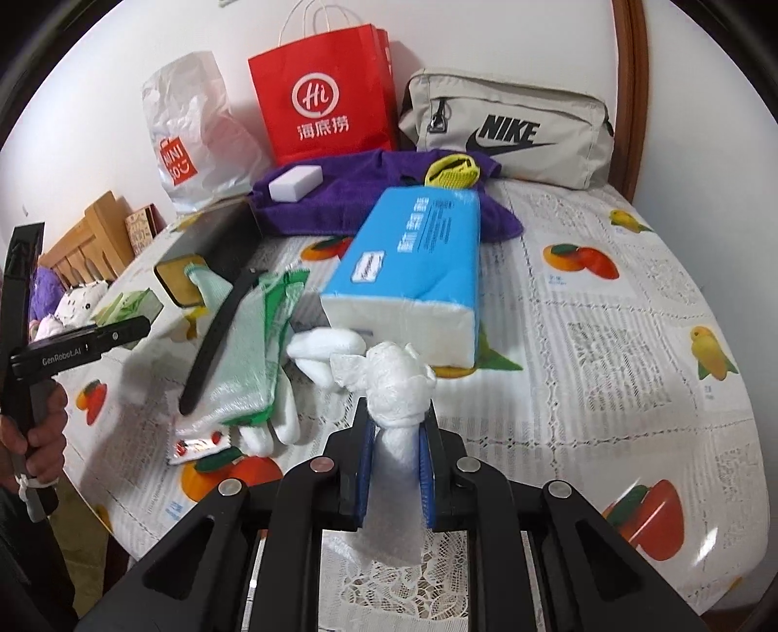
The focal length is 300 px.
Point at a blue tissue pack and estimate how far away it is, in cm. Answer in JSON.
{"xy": [403, 284], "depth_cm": 16.1}
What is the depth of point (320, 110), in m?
0.40
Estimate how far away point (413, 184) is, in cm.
36.7
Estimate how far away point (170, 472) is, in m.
0.15
